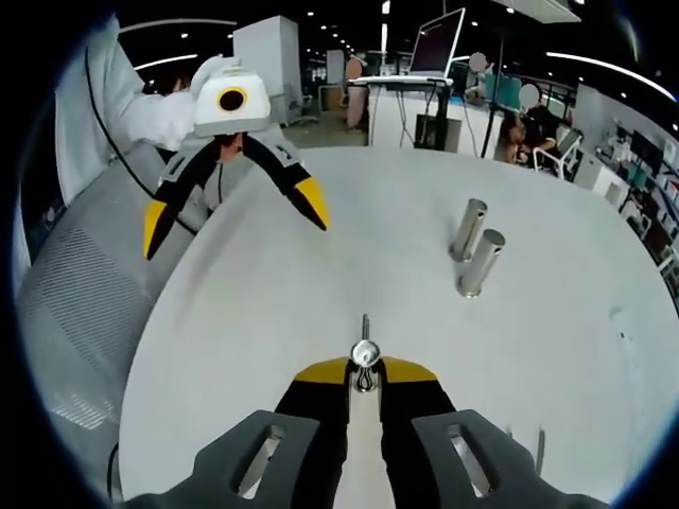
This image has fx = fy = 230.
Please report the distance between the lens and the spot at (373, 364).
(1) 0.16 m (2) 0.10 m

(2) 0.10 m

Report the depth value at the spot at (416, 169).
(1) 0.21 m (2) 0.37 m (3) 0.12 m (4) 0.07 m

(2) 0.37 m

I'd like the distance from the camera to the spot at (422, 101).
(1) 1.48 m (2) 4.74 m (3) 2.18 m (4) 3.22 m

(1) 1.48 m

how much farther is the spot at (358, 129) compared to the spot at (399, 142)
(1) 1.41 m (2) 0.92 m (3) 2.17 m (4) 0.60 m

(1) 1.41 m

Is the spot at (288, 370) nearer than 0.08 m to the camera or not?
(1) No (2) Yes

(1) No

Give the depth of the spot at (297, 169) relative to the camera.
(1) 0.49 m (2) 0.19 m (3) 0.31 m

(2) 0.19 m

how far is the spot at (399, 142) from the spot at (297, 169) in real life
(1) 1.90 m (2) 1.18 m

(1) 1.90 m

I need the actual distance from the spot at (422, 101) to the spot at (288, 370), not the on-screen one.
(1) 8.60 m (2) 0.99 m (3) 4.19 m (4) 2.04 m

(4) 2.04 m

